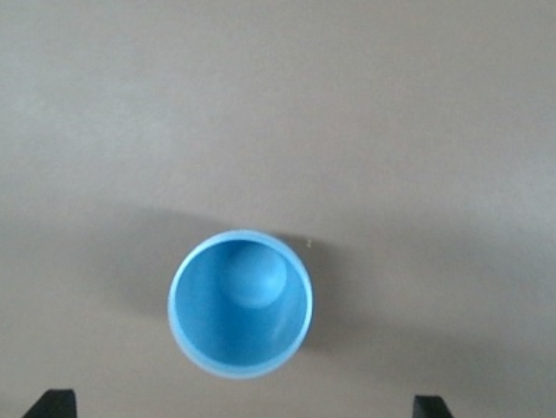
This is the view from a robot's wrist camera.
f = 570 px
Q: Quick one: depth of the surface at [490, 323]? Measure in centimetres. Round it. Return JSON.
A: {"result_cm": 42}
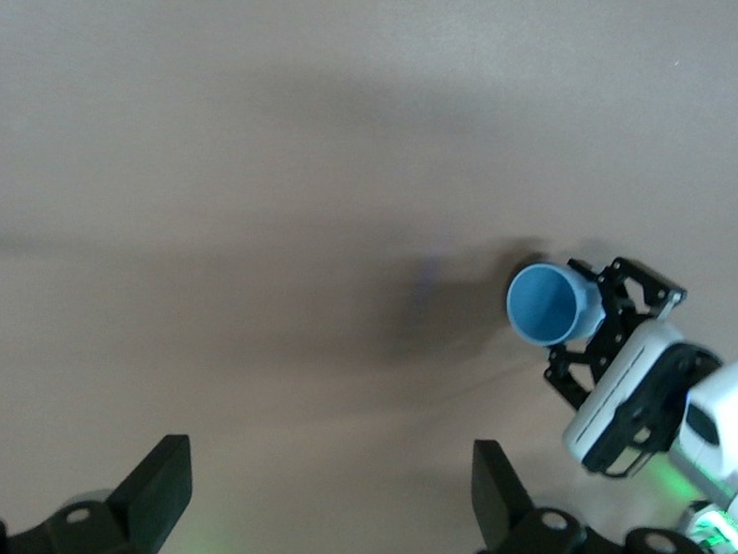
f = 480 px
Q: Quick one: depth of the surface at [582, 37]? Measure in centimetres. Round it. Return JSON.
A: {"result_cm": 42}
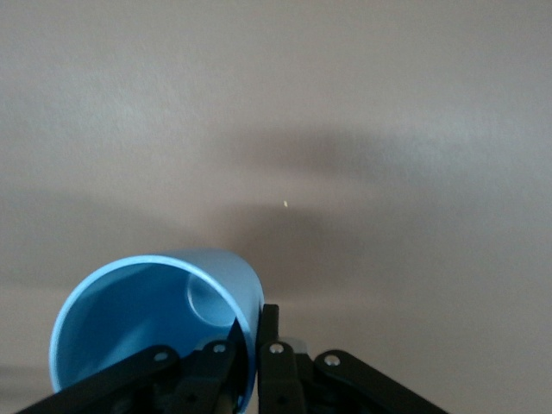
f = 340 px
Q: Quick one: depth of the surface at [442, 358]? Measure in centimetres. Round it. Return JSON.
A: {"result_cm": 32}
